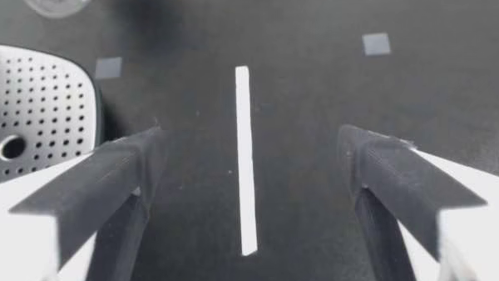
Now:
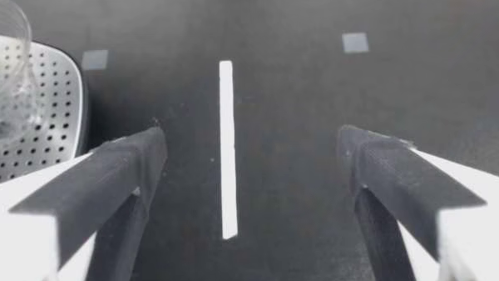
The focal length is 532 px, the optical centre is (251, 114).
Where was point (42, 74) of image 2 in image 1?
[55, 87]
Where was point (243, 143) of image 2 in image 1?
[261, 153]
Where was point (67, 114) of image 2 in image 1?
[81, 129]
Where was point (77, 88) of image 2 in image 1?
[90, 101]
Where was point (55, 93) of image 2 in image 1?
[68, 107]
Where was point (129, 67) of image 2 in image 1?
[143, 75]
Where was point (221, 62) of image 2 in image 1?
[237, 68]
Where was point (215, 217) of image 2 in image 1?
[234, 232]
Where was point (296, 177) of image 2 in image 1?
[317, 188]
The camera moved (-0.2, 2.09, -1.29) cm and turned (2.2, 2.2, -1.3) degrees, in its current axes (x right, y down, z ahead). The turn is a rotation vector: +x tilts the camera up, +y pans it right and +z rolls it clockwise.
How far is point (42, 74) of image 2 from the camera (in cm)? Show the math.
In image 1: (55, 87)
Lens distortion: small
Without the rotation = (55, 87) rotated by (-2.2, -2.2, 1.3) degrees = (32, 102)
Shift in y = 102 - 74 = 28 px
Pixels from centre = 102 - 114 = -12 px
Depth = (focal length * move down - pixels from centre * move ahead) / shift = (532 * 2.09 - (-12) * (-1.29)) / 28 = (1111.88 - 15.48) / 28 = 1096.4 / 28 = 39.2 cm
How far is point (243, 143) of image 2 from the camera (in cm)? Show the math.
In image 1: (261, 153)
Lens distortion: small
Without the rotation = (261, 153) rotated by (-2.2, -2.2, 1.3) degrees = (239, 174)
Shift in y = 174 - 143 = 31 px
Pixels from centre = 174 - 114 = 60 px
Depth = (focal length * move down - pixels from centre * move ahead) / shift = (532 * 2.09 - 60 * (-1.29)) / 31 = (1111.88 - (-77.4)) / 31 = 1189.28 / 31 = 38.4 cm
